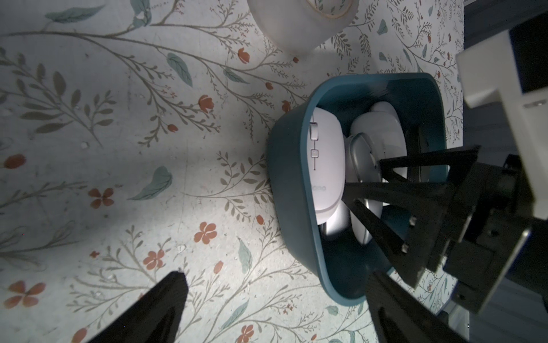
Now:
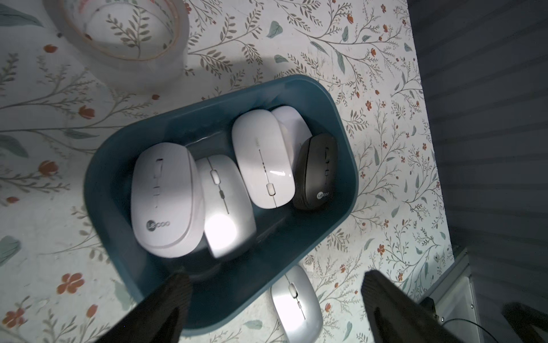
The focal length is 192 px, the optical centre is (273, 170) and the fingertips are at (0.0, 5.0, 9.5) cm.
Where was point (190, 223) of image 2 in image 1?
[340, 195]
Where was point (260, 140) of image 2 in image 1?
[385, 133]
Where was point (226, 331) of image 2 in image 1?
[313, 312]
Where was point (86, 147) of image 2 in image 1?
[238, 92]
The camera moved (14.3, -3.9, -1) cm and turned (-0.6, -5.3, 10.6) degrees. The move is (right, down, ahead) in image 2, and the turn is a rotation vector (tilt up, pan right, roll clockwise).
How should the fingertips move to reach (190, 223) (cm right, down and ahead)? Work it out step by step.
In image 1: (340, 195)
Lens distortion: small
Without the rotation = (340, 195) rotated by (0.6, 5.3, -10.6) degrees = (364, 179)
Parallax in x = 364 - 190 = 174 px
Pixels from centre = 364 - 273 = 91 px
Depth = (focal length · move right - pixels from centre · move ahead) / parallax = (192 · 14.3 - 91 · (-1)) / 174 = (2745.6 - (-91)) / 174 = 2836.6 / 174 = 16.3 cm
Right of the camera ≈ -7.0 cm
Down from the camera ≈ 4.2 cm
From the fingertips = (right, down, depth) - fingertips = (-7.0, 4.2, 16.3) - (0.0, 5.0, 9.5) = (-7.0, -0.8, 6.8) cm
If I closed now, would that point be between the fingertips? no
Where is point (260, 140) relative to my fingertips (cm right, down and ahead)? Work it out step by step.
In image 1: (385, 133)
Lens distortion: small
Without the rotation = (385, 133) rotated by (0.6, 5.3, -10.6) degrees = (401, 106)
Parallax in x = 401 - 260 = 141 px
Pixels from centre = 401 - 273 = 128 px
Depth = (focal length · move right - pixels from centre · move ahead) / parallax = (192 · 14.3 - 128 · (-1)) / 141 = (2745.6 - (-128)) / 141 = 2873.6 / 141 = 20.4 cm
Right of the camera ≈ -1.4 cm
Down from the camera ≈ -3.0 cm
From the fingertips = (right, down, depth) - fingertips = (-1.4, -3.0, 20.4) - (0.0, 5.0, 9.5) = (-1.4, -8.0, 10.9) cm
If I closed now, would that point be between the fingertips? no
